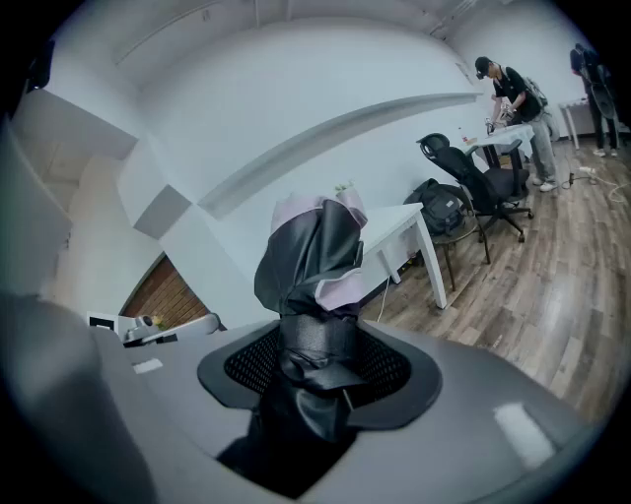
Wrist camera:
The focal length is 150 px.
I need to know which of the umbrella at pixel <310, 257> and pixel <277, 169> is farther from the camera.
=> Pixel <277, 169> sits farther back.
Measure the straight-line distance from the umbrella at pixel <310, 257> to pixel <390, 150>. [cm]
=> Just about 151.2 centimetres.
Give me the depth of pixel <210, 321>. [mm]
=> About 156 millimetres from the camera.
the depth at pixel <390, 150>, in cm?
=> Maybe 111.0 centimetres.
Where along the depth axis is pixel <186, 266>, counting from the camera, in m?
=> I'd estimate 0.807 metres.
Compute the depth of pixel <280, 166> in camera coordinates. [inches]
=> It's 39.1 inches away.
